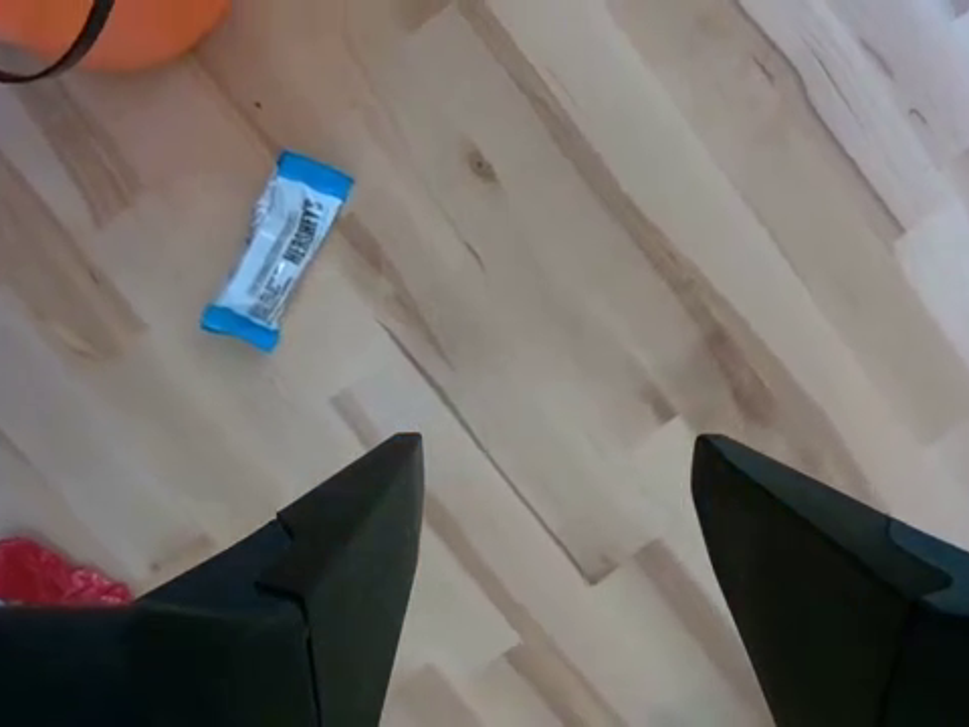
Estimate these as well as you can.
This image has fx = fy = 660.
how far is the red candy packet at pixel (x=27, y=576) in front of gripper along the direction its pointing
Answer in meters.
Still 0.159 m.
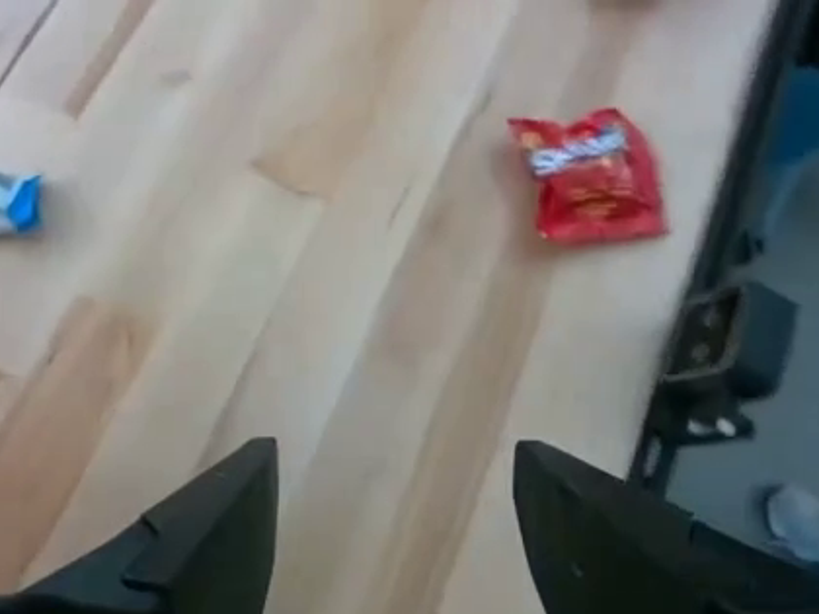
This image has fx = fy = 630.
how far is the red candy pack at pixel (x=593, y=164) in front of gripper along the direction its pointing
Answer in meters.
Still 0.233 m.
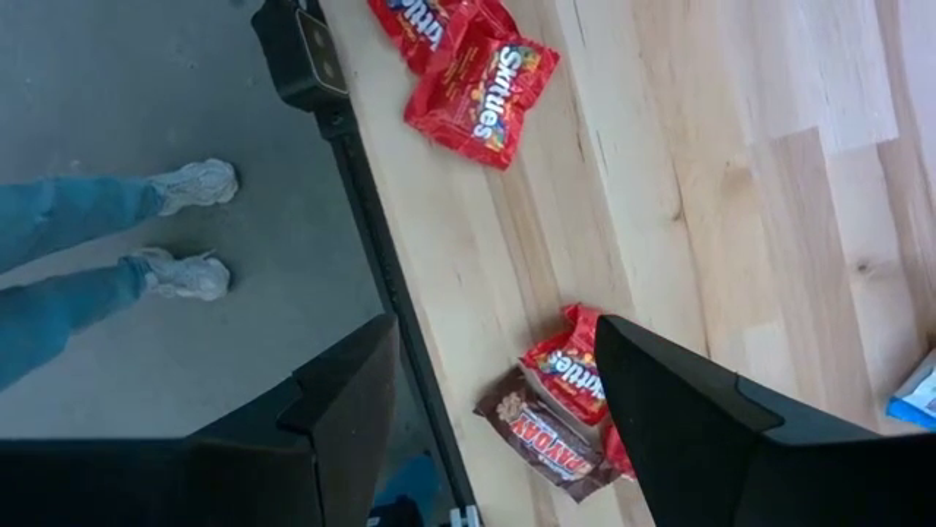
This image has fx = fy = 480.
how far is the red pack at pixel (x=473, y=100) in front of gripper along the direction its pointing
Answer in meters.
Still 0.205 m.
